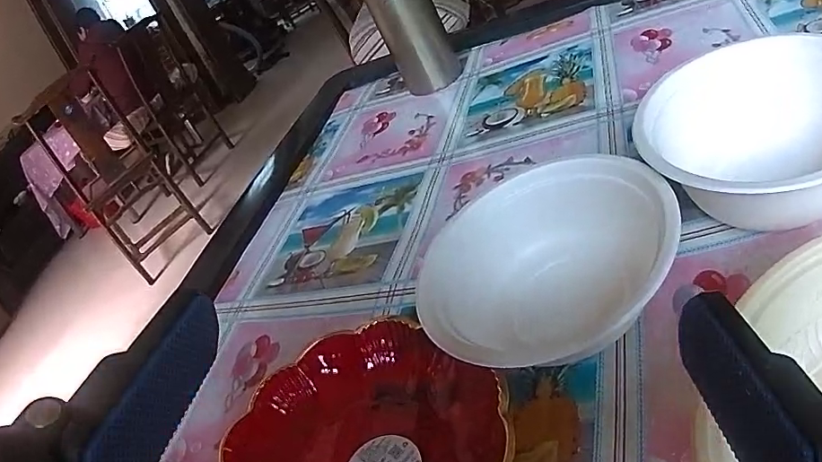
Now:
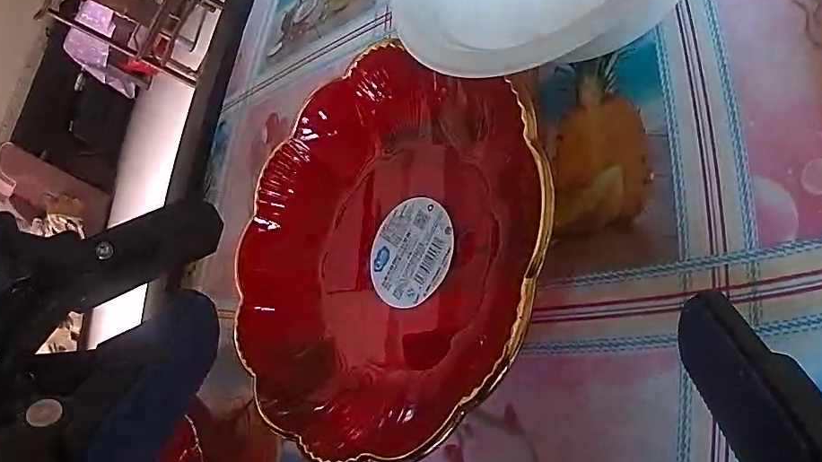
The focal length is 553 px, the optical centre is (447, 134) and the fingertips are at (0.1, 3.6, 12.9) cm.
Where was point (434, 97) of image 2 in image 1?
[425, 368]
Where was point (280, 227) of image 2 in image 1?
[273, 426]
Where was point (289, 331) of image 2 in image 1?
out of view
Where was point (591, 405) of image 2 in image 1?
out of view
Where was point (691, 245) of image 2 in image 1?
out of view
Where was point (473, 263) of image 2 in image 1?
out of view
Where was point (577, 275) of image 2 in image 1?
out of view
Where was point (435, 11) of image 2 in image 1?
[449, 308]
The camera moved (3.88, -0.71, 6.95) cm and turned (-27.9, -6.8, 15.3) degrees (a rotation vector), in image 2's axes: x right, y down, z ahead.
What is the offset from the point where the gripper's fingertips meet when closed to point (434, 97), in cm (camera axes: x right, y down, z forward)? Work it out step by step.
In image 1: (425, 368)
Lens distortion: small
Corrected for the turn = (425, 368) rotated by (27.9, 6.8, -15.3) degrees = (514, 78)
Shift in x = 514 − 434 = 80 px
Pixels from centre = 514 − 447 = 67 px
Depth = (focal length × move right − pixels from centre × move ahead) / shift = (553 × 3.88 − 67 × 6.95) / 80 = (2145.64 − 465.65) / 80 = 1679.99 / 80 = 21.0 cm
Right of the camera = (x − centre x) × depth / focal length = (434 − 447) × 21.0 / 553 = -0.5 cm
Down from the camera = (y − centre y) × depth / focal length = (97 − 134) × 21.0 / 553 = -1.4 cm
From the fingertips = (right, down, depth) − fingertips = (-0.5, -1.4, 21.0) − (0.1, 3.6, 12.9) = (-0.6, -5.0, 8.1) cm
Is that point where the fingertips would close? no
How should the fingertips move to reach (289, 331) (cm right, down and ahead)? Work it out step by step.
In image 1: out of view, so can't triangulate
Depth ≈ 21.2 cm
Right of the camera ≈ -6.5 cm
Down from the camera ≈ 8.2 cm
From the fingertips = (right, down, depth) − fingertips = (-6.5, 8.2, 21.2) − (0.1, 3.6, 12.9) = (-6.6, 4.6, 8.3) cm
Is that point where the fingertips would close? no
